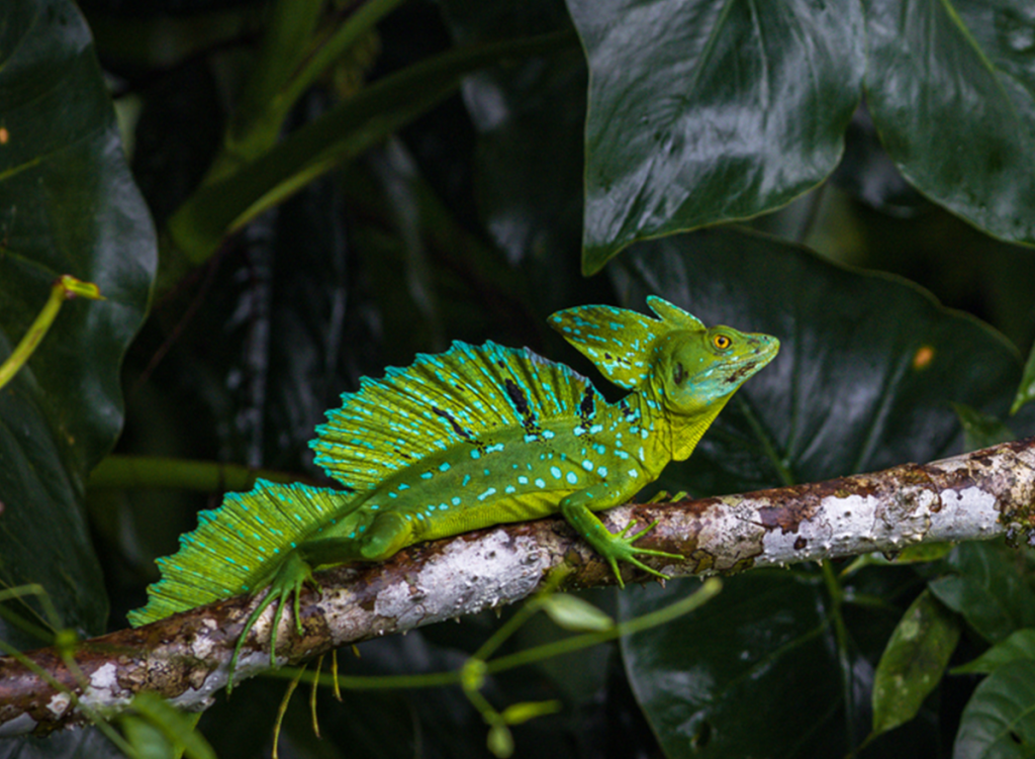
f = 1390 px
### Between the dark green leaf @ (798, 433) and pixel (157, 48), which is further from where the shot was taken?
Pixel (157, 48)

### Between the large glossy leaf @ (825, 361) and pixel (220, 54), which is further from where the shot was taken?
Pixel (220, 54)

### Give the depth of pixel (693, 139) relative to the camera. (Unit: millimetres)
560 millimetres

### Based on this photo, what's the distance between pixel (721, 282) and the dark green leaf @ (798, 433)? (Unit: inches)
3 inches

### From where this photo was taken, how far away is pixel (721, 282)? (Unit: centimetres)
65 centimetres

